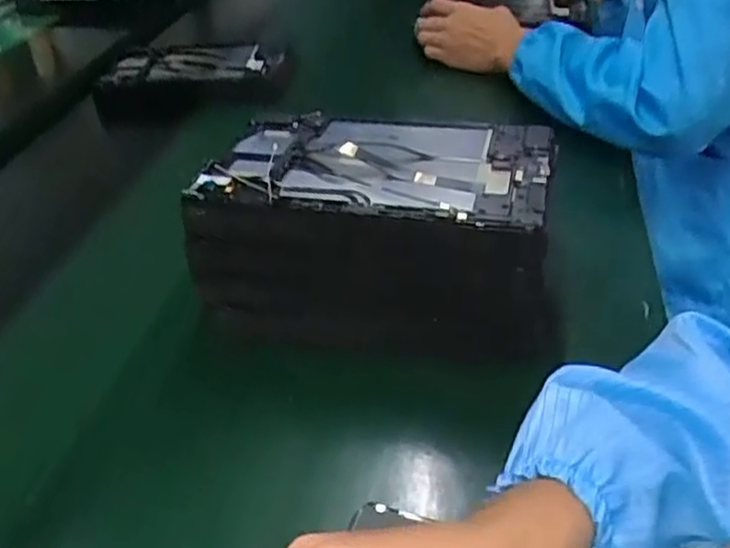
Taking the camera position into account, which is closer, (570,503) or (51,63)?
(570,503)

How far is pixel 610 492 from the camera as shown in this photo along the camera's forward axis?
0.972ft

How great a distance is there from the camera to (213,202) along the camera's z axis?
494 mm

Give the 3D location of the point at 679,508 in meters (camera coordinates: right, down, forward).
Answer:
(0.138, 0.103, 0.321)

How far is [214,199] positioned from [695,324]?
0.31 m

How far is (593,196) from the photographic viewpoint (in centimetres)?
74.3

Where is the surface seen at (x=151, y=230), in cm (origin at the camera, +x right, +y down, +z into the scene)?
(-23.9, -4.9, 81.7)

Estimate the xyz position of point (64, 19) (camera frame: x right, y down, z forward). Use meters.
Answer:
(-0.553, -0.469, 1.347)

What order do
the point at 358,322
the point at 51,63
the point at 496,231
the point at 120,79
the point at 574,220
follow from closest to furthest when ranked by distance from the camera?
the point at 496,231 < the point at 358,322 < the point at 574,220 < the point at 120,79 < the point at 51,63

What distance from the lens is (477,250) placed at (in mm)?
461

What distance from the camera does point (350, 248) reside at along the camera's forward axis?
485mm

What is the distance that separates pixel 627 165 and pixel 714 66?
13.1cm

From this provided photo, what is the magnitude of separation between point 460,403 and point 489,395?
23mm

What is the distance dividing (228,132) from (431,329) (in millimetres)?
538

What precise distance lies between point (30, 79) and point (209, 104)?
1.13 meters

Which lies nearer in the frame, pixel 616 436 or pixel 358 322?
pixel 616 436

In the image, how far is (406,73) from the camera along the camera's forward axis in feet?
3.28

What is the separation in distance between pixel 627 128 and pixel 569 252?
0.449 ft

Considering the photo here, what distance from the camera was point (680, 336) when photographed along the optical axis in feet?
1.29

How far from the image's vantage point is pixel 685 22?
0.63 m

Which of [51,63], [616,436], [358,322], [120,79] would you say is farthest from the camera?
[51,63]

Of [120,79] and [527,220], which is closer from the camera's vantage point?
[527,220]

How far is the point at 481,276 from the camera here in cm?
47.9
